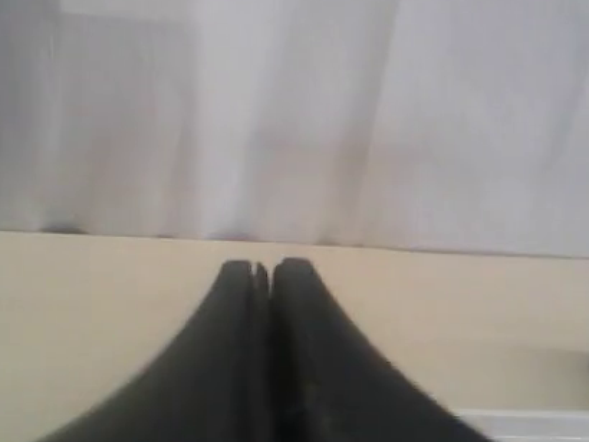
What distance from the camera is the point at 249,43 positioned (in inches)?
25.19

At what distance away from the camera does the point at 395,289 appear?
672mm

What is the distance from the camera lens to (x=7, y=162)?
0.66 meters

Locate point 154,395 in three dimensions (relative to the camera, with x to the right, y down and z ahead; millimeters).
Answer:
(-14, 18, 75)

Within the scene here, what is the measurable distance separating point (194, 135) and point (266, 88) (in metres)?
0.08

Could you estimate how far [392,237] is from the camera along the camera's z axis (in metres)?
0.75

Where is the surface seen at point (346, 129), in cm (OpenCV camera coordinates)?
(5.2, -8.9, 68.9)

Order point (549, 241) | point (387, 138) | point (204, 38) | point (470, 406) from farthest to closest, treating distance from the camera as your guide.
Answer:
point (549, 241) → point (387, 138) → point (204, 38) → point (470, 406)

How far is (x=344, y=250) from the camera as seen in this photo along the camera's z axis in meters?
0.74

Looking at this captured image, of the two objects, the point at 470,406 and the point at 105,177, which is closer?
the point at 470,406

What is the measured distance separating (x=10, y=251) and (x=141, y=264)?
12.1 cm

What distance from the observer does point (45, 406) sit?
0.47 meters

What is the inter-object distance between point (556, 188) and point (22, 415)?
552 millimetres

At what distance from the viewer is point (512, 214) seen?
75.4 cm

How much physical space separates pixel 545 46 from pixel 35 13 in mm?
477

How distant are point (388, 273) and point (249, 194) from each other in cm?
15.7

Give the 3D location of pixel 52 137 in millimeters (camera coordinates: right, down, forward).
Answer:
(-227, -79, 655)

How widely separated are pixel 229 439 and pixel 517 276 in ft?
2.30

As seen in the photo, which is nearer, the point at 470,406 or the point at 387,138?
the point at 470,406

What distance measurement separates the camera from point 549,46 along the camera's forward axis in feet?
2.24

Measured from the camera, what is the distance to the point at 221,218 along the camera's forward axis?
714 mm

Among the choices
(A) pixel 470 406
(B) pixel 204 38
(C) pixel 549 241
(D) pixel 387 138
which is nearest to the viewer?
(A) pixel 470 406

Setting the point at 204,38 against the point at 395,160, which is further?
the point at 395,160
